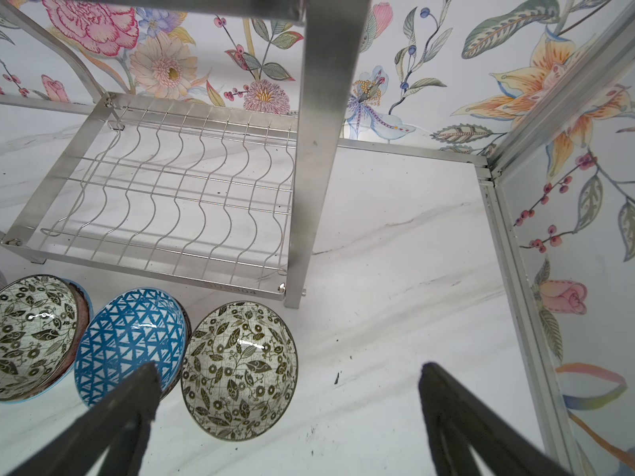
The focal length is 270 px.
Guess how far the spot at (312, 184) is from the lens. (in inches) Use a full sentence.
The depth of the spot at (312, 184) is 5.9in.
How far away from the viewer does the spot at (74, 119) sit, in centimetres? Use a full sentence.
From where the picture was taken, the spot at (74, 119) is about 46.8cm away.
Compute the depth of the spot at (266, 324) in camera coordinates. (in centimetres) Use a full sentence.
The camera sees the spot at (266, 324) at a depth of 31.2cm.
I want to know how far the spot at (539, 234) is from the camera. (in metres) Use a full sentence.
The spot at (539, 234) appears at a camera distance of 0.480m.
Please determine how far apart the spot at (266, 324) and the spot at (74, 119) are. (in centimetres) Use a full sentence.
A string stretched from the spot at (266, 324) to the spot at (74, 119) would measure 55.2cm.
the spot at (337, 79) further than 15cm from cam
Nope
